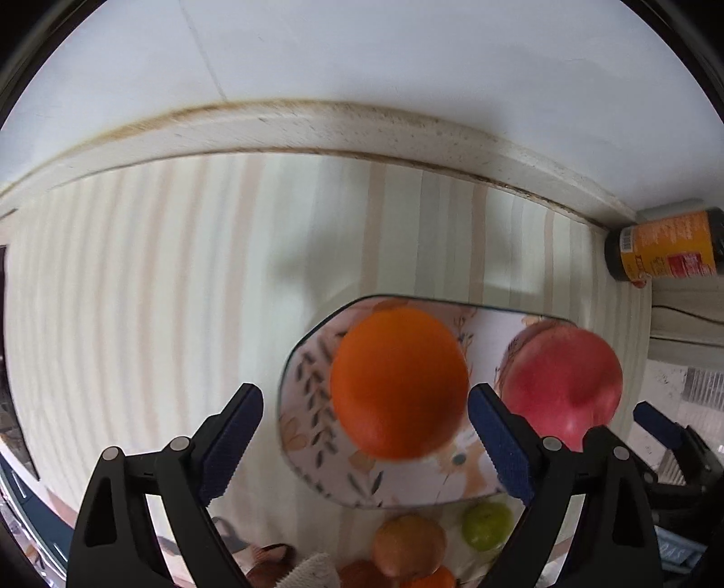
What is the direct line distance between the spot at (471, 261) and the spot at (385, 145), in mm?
I'd say 111 mm.

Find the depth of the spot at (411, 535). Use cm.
The camera is 17 cm from the spot at (411, 535).

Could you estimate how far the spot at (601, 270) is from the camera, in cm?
Around 23 cm.

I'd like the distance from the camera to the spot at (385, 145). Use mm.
Depth: 176 mm.

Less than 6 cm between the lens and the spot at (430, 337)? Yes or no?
no

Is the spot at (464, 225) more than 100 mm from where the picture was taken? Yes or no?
yes

